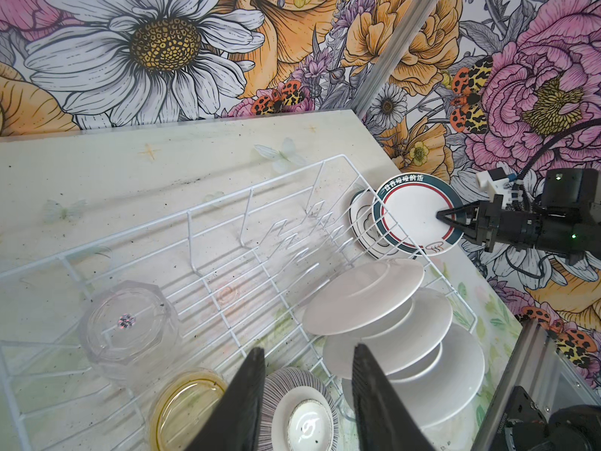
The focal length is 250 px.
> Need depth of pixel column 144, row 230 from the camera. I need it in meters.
approx. 0.378 meters
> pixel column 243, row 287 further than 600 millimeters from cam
nope
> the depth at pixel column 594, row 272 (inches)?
approx. 20.1 inches
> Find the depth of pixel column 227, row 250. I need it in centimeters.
approx. 40.7 centimeters
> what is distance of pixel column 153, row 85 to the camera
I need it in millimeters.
approx. 436 millimeters
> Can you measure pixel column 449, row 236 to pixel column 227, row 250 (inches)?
approx. 16.3 inches
